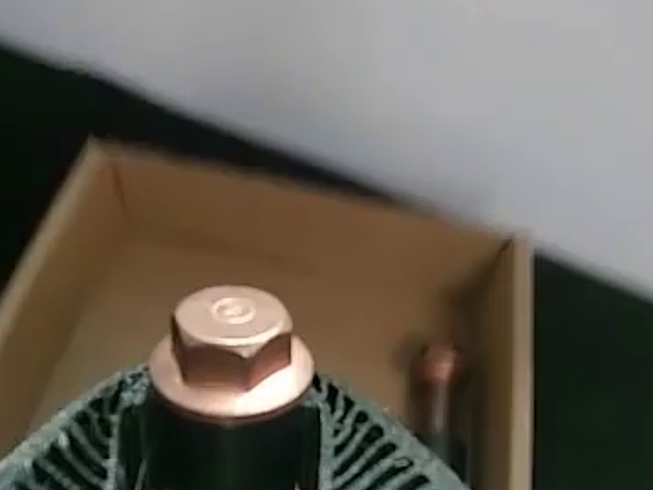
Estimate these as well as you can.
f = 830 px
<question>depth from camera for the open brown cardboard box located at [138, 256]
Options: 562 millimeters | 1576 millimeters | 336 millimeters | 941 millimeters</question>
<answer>336 millimeters</answer>
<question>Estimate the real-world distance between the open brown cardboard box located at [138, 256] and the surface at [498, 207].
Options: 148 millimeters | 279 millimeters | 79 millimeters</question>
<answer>148 millimeters</answer>
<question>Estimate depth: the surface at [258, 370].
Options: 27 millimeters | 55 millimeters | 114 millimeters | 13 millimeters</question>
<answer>114 millimeters</answer>
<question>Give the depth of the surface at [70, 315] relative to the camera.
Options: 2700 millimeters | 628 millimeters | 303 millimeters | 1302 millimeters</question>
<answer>303 millimeters</answer>
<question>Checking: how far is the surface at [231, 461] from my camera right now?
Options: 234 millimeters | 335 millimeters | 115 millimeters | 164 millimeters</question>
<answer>115 millimeters</answer>
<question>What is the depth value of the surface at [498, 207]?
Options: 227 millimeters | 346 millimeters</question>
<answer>346 millimeters</answer>
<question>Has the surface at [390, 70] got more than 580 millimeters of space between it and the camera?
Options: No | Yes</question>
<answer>No</answer>
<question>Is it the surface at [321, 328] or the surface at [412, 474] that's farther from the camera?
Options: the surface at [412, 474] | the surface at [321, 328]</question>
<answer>the surface at [321, 328]</answer>
